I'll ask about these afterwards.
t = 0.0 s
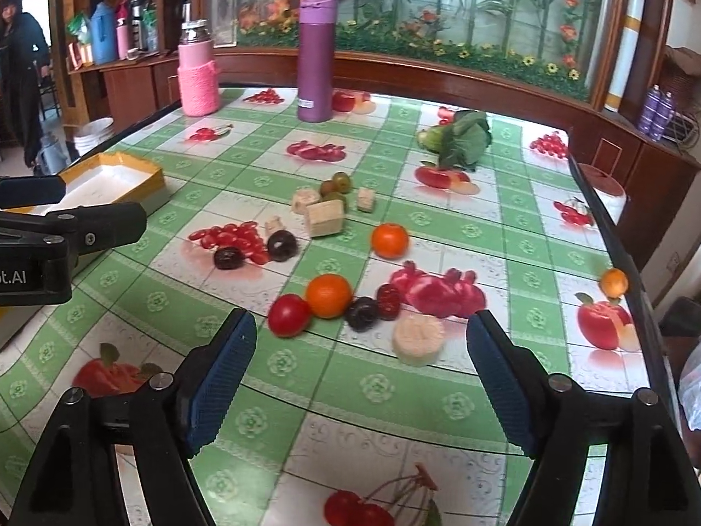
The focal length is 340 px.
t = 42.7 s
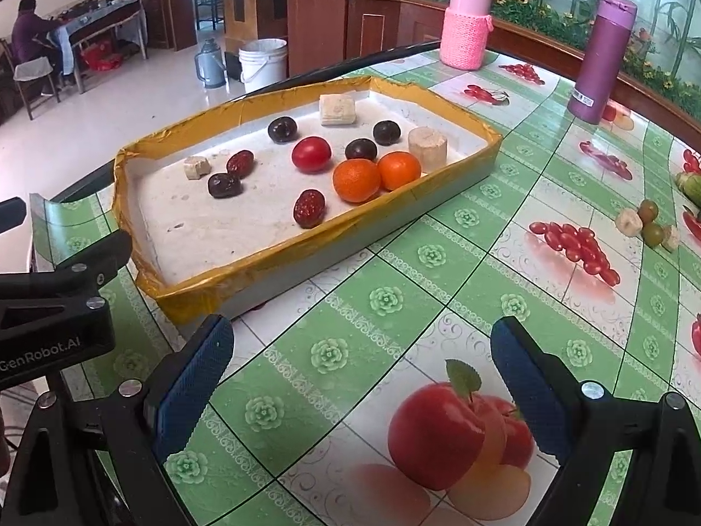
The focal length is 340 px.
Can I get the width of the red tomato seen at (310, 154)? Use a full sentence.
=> The red tomato seen at (310, 154) has a width of 3.3 cm.
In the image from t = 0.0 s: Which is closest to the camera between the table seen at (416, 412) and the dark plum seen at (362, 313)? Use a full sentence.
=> From the camera's viewpoint, the closer of the table seen at (416, 412) and the dark plum seen at (362, 313) is the table.
